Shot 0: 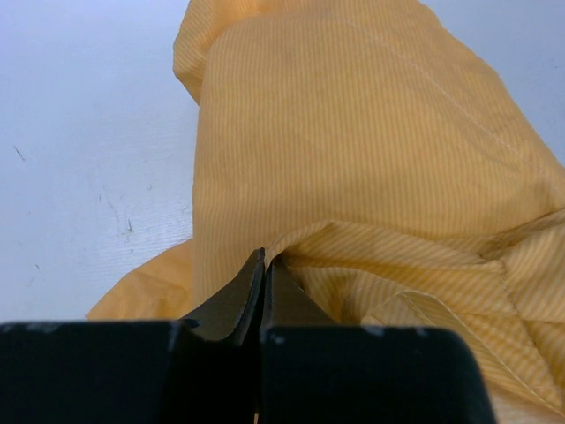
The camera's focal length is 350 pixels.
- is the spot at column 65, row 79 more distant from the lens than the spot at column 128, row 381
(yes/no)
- Yes.
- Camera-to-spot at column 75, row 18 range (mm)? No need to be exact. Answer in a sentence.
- The spot at column 75, row 18 is at a depth of 377 mm.
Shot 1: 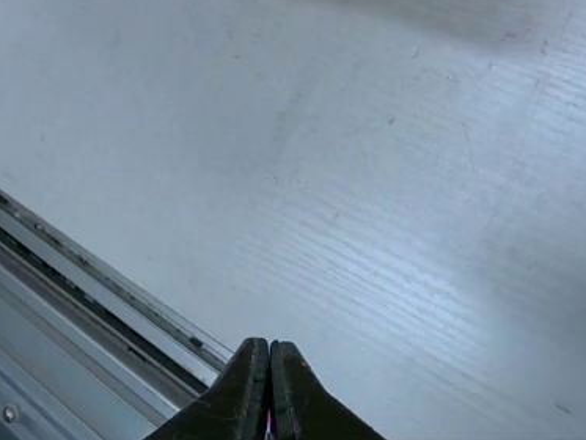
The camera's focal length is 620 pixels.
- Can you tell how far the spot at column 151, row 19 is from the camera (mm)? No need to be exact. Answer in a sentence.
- In camera coordinates, the spot at column 151, row 19 has a depth of 290 mm.
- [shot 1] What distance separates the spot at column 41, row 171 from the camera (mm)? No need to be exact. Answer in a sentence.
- The distance from the camera to the spot at column 41, row 171 is 334 mm.
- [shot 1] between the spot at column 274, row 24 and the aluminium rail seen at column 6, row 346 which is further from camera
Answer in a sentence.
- For the spot at column 274, row 24 versus the aluminium rail seen at column 6, row 346, the deeper object is the aluminium rail seen at column 6, row 346.
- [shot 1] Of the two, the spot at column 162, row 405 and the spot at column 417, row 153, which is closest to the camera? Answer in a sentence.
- Of the spot at column 162, row 405 and the spot at column 417, row 153, the lower depth value goes to the spot at column 417, row 153.
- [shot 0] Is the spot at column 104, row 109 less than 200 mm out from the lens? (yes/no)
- No.
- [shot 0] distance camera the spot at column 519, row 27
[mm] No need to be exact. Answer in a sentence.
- The spot at column 519, row 27 has a depth from the camera of 441 mm.
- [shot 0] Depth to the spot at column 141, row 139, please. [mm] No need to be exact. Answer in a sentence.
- In camera coordinates, the spot at column 141, row 139 has a depth of 375 mm.
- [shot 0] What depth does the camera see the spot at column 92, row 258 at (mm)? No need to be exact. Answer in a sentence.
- The estimated depth of the spot at column 92, row 258 from the camera is 359 mm.
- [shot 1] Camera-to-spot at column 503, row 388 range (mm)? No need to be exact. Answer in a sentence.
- The spot at column 503, row 388 lies at roughly 221 mm from the camera.
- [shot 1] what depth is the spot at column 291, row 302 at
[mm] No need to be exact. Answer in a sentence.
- The scene depth at the spot at column 291, row 302 is 262 mm.
